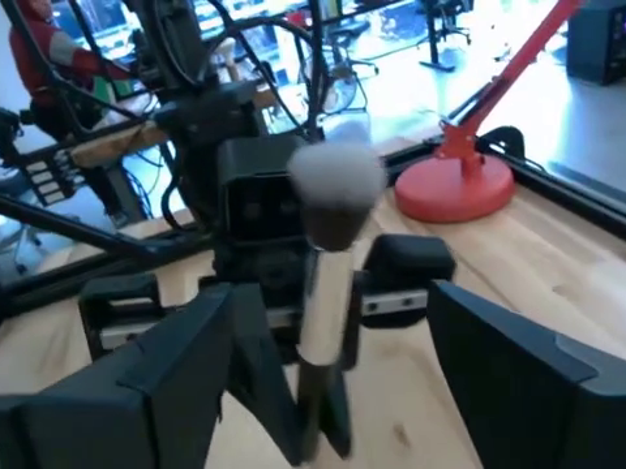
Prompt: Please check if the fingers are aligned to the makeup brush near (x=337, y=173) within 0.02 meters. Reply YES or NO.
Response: NO.

